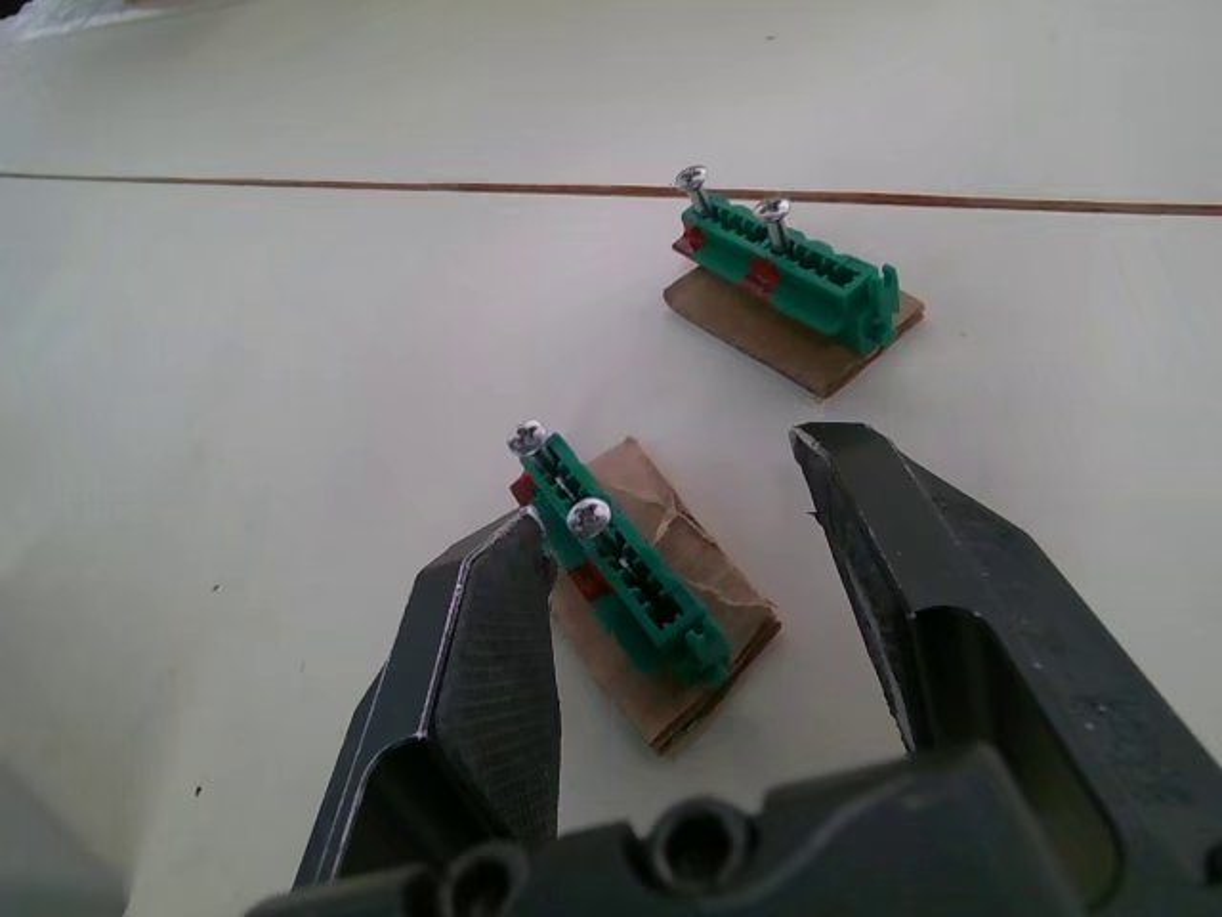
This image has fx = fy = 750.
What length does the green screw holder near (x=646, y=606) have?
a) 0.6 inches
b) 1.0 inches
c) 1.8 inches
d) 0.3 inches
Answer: c
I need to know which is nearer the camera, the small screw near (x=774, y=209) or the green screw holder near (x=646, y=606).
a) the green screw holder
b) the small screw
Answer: a
